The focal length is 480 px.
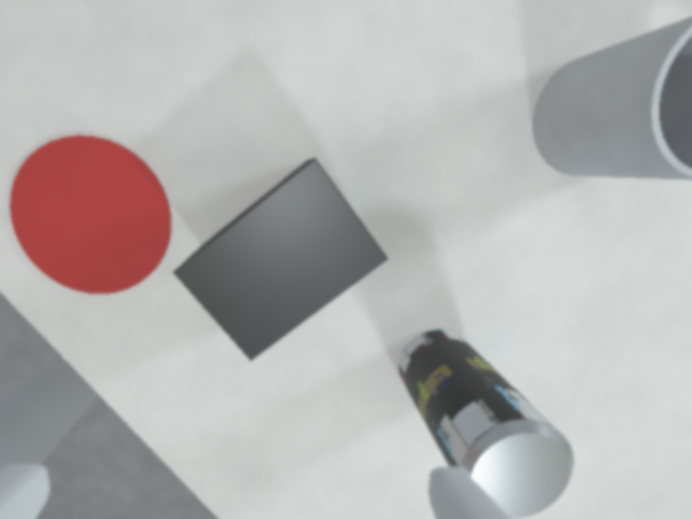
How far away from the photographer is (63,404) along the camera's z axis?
598mm

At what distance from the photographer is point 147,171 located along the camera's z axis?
0.971 feet

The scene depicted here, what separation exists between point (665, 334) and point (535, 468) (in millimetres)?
210

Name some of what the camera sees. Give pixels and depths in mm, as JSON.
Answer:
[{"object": "box", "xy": [281, 259], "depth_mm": 233}, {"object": "coaster", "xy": [90, 215], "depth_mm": 296}, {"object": "can", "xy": [485, 424], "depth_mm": 219}]

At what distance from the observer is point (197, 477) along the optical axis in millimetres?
341

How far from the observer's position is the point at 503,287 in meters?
0.34

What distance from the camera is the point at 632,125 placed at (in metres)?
0.24

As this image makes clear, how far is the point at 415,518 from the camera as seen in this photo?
370 mm

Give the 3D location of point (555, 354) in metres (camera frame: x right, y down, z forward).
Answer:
(0.149, 0.071, 0.357)

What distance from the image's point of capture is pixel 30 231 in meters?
0.29

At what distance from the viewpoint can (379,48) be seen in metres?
0.30

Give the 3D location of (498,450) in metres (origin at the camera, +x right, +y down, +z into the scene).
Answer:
(0.067, 0.086, 0.212)

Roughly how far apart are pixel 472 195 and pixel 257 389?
19.6 cm
